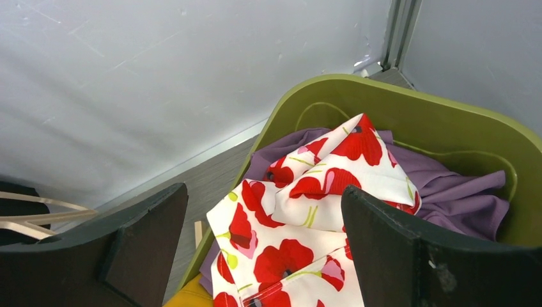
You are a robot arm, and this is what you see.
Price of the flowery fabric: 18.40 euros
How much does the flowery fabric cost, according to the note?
18.40 euros
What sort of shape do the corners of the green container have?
The corners of the green container are rounded.
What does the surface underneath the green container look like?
It is a grey-brown surface that looks a bit like wood.
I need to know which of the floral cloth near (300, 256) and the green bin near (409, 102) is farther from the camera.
The green bin.
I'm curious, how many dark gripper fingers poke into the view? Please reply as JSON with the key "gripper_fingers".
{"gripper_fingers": 2}
